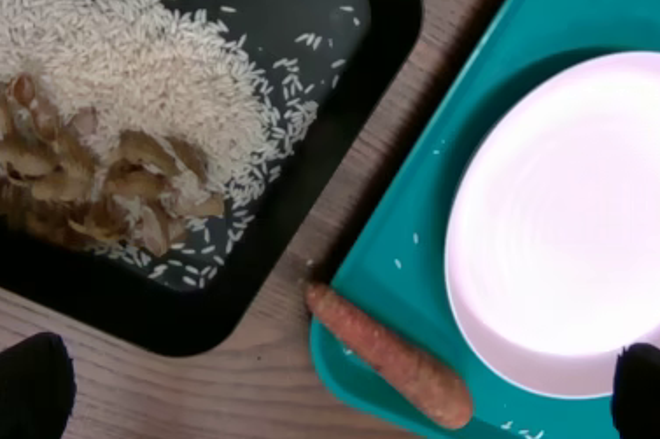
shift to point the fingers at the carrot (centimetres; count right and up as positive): +4, -15
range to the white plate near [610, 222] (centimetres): 30
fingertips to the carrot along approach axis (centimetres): 13
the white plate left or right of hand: right
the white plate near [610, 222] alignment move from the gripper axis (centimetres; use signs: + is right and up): +14, -9
